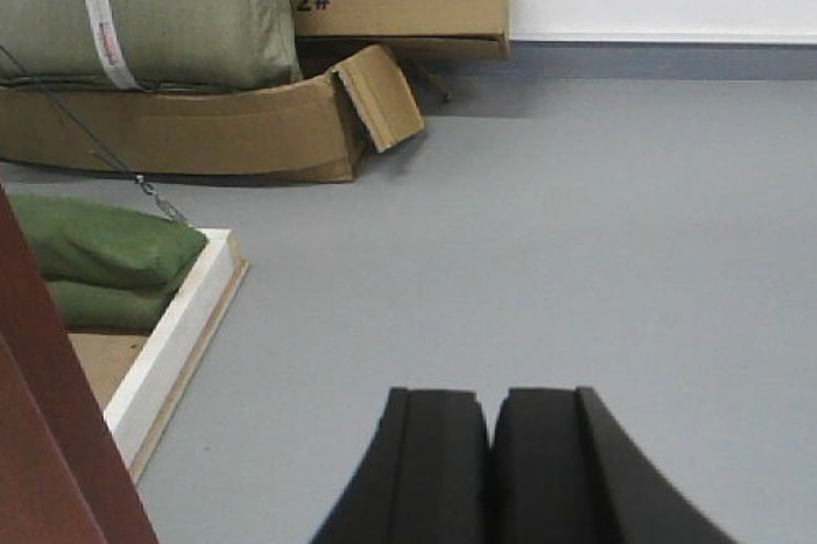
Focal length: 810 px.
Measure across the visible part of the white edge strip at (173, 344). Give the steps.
Physical size ≈ 7.4 cm
Endpoints: (151, 333), (189, 353)
Size in the image = √((189 - 151)² + (353 - 333)²) = 43 px
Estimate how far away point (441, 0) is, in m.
1.882
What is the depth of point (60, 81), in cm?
169.0
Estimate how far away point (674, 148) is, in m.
1.958
